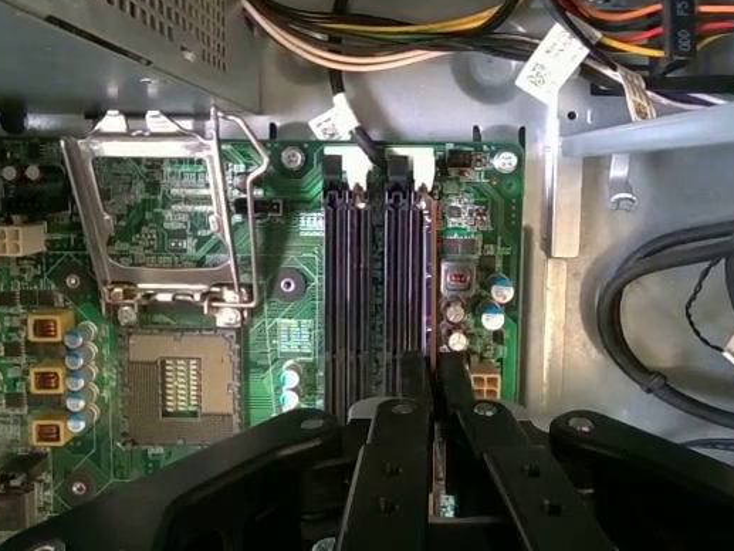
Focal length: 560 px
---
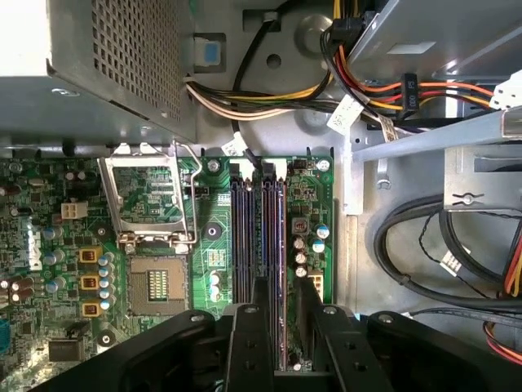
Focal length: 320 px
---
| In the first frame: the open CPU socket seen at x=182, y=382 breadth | 38 mm |
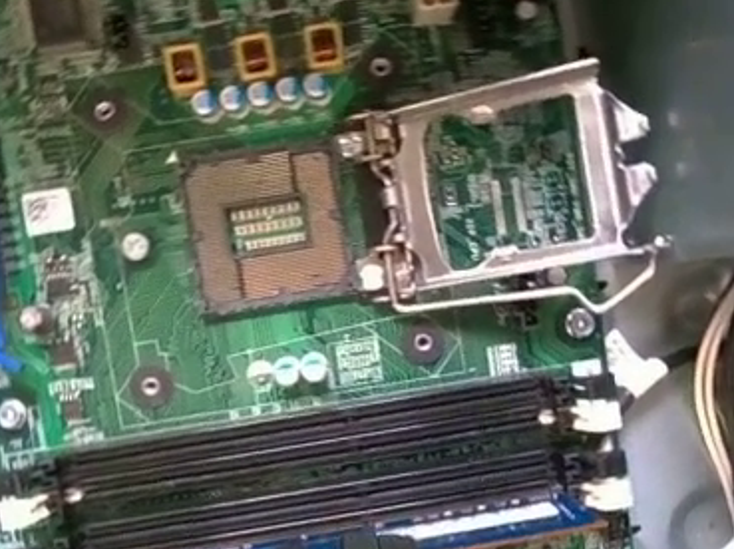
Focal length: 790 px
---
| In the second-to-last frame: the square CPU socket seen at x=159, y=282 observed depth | 219 mm |
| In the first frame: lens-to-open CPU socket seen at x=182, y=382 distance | 197 mm |
